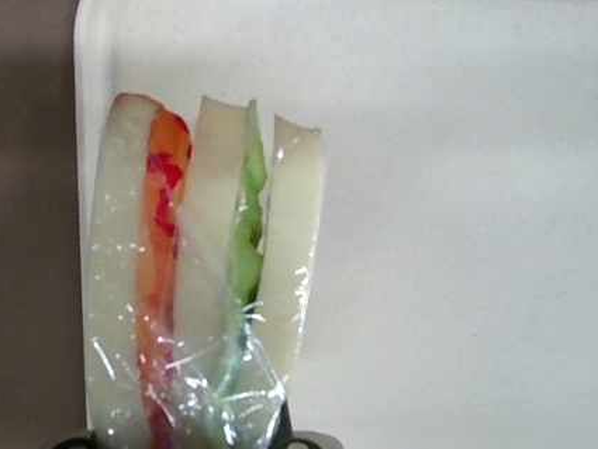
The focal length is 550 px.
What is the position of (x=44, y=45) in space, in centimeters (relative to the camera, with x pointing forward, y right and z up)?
(17.4, -8.5, 5.9)

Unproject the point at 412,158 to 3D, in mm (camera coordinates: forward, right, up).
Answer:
(211, 42, 25)

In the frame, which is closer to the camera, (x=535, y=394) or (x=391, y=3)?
(x=391, y=3)

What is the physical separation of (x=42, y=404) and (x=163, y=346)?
0.147 m

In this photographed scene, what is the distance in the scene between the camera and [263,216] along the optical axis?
0.115 meters

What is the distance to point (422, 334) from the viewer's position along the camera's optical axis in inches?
9.44

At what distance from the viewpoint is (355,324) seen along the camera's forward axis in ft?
0.761

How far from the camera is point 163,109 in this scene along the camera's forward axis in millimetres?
122

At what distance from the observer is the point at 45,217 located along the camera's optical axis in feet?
0.633

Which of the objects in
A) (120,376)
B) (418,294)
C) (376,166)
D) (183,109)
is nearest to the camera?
(120,376)

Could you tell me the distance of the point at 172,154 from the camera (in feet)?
0.379

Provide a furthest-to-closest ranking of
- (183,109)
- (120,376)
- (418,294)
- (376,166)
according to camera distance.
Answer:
(418,294)
(376,166)
(183,109)
(120,376)

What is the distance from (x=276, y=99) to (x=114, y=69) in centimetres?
5.6

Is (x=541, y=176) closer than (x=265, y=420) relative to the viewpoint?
No

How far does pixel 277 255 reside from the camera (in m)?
0.113

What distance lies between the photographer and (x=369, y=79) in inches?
7.79

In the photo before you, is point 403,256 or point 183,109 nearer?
point 183,109

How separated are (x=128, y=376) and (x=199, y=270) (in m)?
0.026

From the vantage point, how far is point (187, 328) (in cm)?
10.7

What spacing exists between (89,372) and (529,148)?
18.2 cm

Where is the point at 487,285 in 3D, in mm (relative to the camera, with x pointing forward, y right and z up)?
(237, 78, -25)

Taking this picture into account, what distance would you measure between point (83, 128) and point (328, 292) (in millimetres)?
113

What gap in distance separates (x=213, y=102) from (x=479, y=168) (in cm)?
12.7
